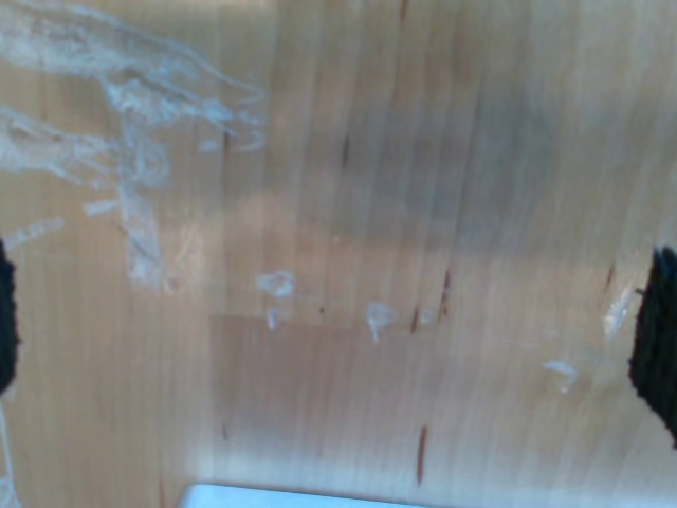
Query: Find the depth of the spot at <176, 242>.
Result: 4.7 inches
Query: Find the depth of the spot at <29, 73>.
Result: 4.2 inches
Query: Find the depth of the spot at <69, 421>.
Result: 5.5 inches
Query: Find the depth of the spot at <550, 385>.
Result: 4.9 inches
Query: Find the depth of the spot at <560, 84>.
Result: 3.9 inches
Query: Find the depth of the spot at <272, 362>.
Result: 5.1 inches
